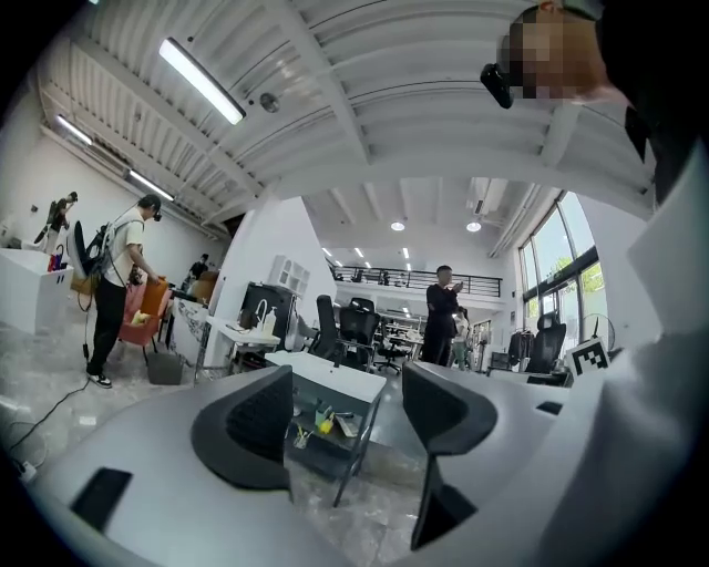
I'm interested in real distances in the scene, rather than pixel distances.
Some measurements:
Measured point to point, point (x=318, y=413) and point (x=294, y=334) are 1.51 m apart.
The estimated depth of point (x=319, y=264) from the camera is 4.83 m.
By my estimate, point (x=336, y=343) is 1.24 m from the camera.
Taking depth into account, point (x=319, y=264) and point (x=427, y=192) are 4.67 m apart.
